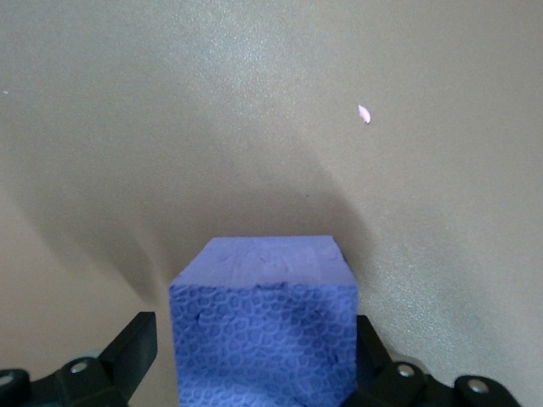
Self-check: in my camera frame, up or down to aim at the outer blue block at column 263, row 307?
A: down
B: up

B

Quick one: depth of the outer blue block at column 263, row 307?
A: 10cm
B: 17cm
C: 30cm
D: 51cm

A

